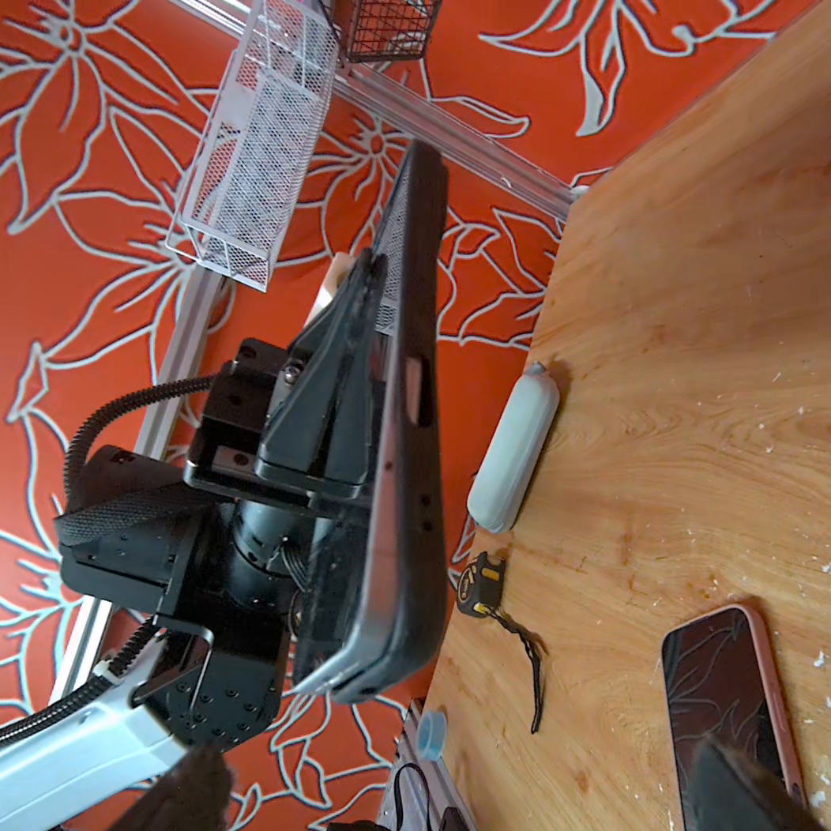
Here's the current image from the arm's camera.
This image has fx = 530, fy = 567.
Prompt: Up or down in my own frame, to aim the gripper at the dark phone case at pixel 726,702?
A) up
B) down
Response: B)

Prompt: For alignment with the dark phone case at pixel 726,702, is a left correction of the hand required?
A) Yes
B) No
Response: B)

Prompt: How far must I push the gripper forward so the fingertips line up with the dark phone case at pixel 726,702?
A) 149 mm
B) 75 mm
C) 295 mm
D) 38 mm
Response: A)

